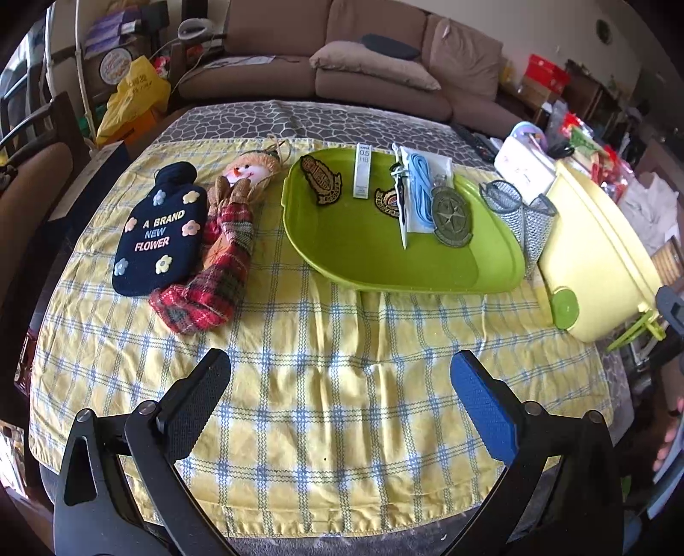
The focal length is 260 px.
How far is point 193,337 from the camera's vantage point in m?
0.197

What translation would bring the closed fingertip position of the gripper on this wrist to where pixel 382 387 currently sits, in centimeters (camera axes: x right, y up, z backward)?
(3.5, -5.6, -6.9)

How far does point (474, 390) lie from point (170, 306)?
7.95 inches

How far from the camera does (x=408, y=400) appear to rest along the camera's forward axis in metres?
0.198

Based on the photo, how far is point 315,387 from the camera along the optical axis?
19.4cm

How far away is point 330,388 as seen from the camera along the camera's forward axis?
7.71 inches

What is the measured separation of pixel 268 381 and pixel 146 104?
112.7cm

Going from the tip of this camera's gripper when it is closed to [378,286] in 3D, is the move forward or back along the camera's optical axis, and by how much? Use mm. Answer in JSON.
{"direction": "forward", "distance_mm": 70}

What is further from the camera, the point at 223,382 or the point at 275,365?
the point at 275,365

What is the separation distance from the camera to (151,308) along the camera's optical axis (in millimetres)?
206

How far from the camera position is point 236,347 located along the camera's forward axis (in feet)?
0.659

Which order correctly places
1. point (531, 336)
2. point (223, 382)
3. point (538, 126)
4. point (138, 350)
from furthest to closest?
1. point (538, 126)
2. point (531, 336)
3. point (138, 350)
4. point (223, 382)

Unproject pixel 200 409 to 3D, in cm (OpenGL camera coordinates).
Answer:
(-4.9, -4.7, -7.5)

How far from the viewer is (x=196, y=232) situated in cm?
23.5

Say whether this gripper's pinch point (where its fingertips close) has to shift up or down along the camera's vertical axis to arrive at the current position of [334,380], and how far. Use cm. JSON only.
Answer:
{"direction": "down", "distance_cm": 4.9}

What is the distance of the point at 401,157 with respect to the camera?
0.336 metres

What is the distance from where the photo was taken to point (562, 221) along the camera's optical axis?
25.9 centimetres

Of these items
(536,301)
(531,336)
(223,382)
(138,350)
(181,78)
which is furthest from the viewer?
(181,78)

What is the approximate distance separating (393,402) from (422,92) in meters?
1.177

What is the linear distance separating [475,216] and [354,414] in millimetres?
304

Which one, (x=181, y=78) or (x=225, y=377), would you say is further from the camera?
(x=181, y=78)

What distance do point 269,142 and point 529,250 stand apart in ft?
1.425

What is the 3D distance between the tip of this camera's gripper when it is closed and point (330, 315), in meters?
0.094

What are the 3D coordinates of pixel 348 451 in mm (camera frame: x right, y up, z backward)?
(7, -131, -166)

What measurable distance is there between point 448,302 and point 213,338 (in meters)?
0.231

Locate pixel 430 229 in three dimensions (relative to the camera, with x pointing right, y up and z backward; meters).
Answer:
(0.116, 0.060, -0.322)

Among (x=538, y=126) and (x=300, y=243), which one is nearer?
(x=300, y=243)
